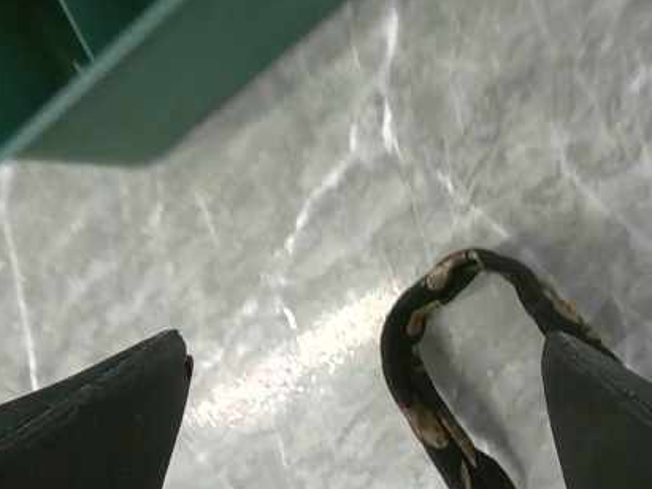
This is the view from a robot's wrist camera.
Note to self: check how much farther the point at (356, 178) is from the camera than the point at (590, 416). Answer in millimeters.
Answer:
155
